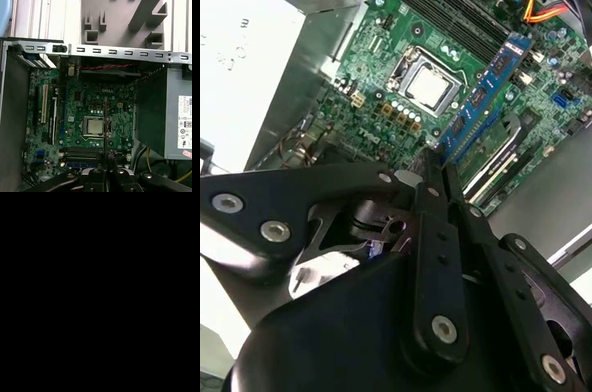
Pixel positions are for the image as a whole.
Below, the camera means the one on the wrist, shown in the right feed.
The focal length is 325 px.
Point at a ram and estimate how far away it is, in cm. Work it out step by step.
Location: (488, 86)
Endpoints: (445, 157), (527, 36)
Size in pixels = sqrt((527 - 445)**2 + (157 - 36)**2) = 146 px
Physical size ~ 6.5 cm
Distance from the camera = focal length * physical size / size in pixels = 325 * 6.5 / 146 = 14.5 cm
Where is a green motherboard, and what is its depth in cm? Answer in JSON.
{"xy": [389, 49], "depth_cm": 32.0}
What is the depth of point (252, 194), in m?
0.080
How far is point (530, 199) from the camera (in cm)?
36.2
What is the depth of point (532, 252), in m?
0.120
